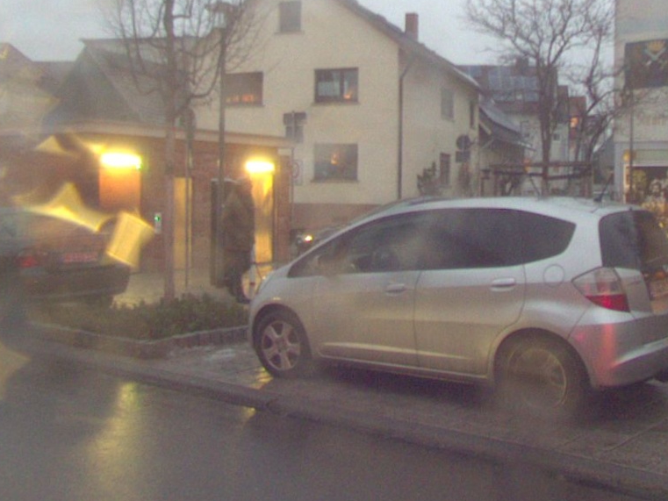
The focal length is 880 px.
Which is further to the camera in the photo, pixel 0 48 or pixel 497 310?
pixel 0 48

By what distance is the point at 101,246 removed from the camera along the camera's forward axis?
11123mm

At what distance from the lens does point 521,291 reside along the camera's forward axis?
5944 mm

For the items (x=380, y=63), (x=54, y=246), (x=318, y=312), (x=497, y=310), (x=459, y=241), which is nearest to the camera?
(x=497, y=310)

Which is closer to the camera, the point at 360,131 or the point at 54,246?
the point at 54,246

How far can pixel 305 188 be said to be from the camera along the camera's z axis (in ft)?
104

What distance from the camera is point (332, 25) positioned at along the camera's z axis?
102 ft

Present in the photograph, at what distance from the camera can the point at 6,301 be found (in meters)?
10.7

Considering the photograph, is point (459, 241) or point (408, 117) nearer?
point (459, 241)

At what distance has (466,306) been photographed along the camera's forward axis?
625cm

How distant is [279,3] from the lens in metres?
31.8

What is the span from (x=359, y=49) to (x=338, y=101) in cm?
198

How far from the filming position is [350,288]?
6952mm

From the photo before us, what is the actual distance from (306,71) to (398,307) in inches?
1012

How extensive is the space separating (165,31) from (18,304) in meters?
3.63

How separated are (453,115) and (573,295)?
3235 cm

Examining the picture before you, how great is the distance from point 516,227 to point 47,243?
5989 mm

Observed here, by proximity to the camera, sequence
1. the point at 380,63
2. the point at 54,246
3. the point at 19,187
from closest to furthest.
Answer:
the point at 54,246, the point at 19,187, the point at 380,63

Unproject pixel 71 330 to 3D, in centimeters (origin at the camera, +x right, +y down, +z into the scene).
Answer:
(-279, 82, 966)

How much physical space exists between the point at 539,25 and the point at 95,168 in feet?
31.5

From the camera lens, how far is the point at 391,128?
98.8 feet

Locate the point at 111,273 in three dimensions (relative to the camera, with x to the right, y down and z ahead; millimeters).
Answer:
(-2755, 259, 11177)

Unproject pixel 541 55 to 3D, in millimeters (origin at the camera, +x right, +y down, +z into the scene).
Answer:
(3096, -2811, 12726)
